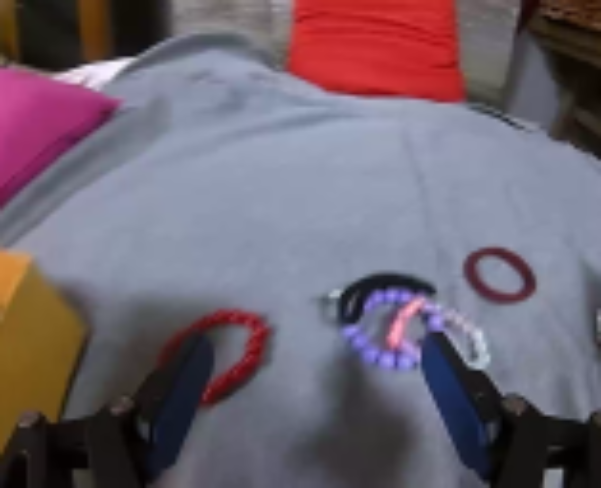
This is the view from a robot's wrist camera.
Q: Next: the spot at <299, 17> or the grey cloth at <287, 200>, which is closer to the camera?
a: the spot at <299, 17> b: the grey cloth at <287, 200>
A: b
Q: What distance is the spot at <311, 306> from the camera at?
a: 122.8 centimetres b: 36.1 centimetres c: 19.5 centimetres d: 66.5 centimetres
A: c
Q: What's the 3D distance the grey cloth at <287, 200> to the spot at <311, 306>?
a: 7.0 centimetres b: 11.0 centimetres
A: b
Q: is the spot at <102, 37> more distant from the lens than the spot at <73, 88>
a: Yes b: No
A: a
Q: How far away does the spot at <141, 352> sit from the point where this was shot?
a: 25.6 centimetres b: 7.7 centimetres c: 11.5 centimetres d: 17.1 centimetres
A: d
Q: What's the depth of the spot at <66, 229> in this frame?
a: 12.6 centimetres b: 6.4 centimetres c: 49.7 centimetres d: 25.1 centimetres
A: d
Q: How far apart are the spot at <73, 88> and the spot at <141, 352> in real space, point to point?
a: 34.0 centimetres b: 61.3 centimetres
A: a
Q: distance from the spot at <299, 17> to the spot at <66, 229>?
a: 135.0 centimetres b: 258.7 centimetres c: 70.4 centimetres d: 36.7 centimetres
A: c
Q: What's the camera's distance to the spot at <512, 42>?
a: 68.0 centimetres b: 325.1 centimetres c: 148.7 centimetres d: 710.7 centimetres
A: a
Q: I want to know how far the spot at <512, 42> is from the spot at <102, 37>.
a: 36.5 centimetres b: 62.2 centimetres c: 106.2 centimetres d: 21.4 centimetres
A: c
